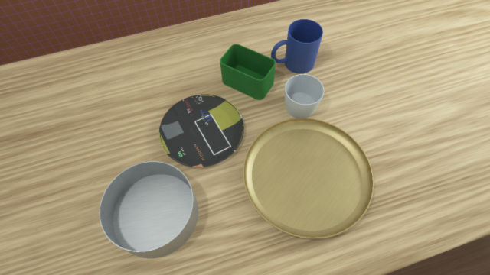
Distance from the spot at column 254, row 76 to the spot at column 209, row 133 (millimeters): 178
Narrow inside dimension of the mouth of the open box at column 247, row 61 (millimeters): 61
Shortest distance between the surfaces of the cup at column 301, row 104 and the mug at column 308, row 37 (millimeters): 52
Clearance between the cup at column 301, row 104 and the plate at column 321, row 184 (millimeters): 8
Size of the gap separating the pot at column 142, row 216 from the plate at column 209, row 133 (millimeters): 25
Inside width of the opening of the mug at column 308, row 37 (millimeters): 69
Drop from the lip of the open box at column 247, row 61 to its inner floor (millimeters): 64
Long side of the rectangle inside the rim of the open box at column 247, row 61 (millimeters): 103
